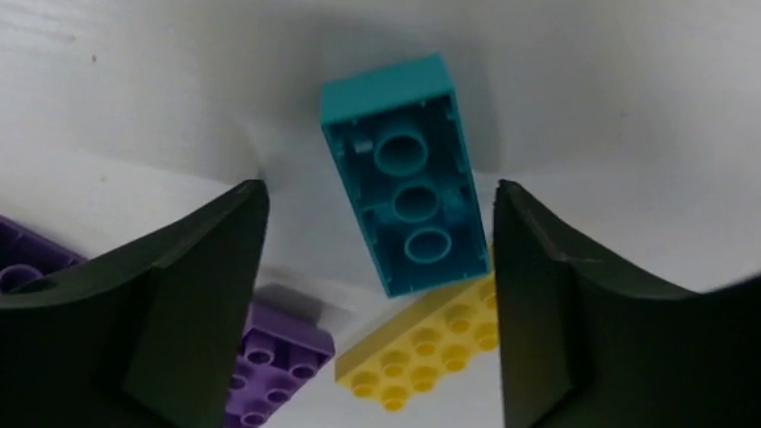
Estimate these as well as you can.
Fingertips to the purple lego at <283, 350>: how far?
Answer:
64 millimeters
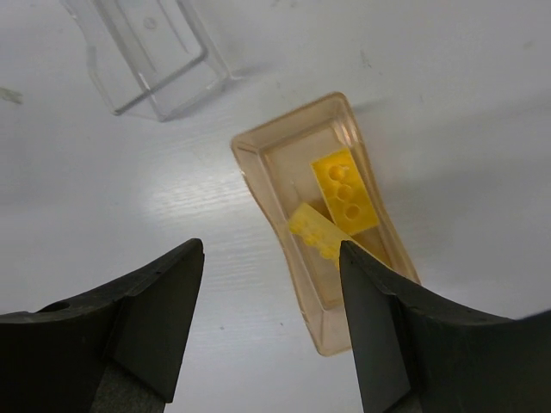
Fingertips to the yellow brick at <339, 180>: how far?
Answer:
120 millimeters
